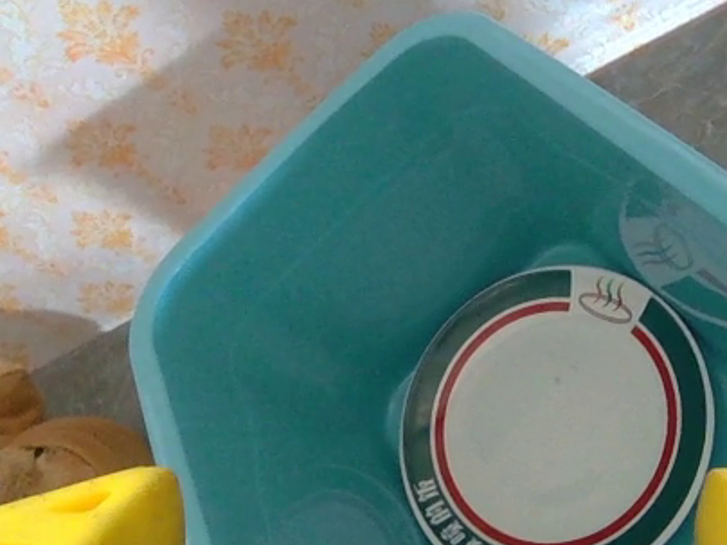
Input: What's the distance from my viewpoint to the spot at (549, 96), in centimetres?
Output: 25.8 centimetres
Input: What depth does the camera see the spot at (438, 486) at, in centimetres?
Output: 39.6 centimetres
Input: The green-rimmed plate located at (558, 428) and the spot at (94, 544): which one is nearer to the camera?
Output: The spot at (94, 544)
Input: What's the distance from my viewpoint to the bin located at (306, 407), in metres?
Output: 0.404 metres
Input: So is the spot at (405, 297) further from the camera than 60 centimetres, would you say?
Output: No
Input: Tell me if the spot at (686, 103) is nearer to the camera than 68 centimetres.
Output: Yes
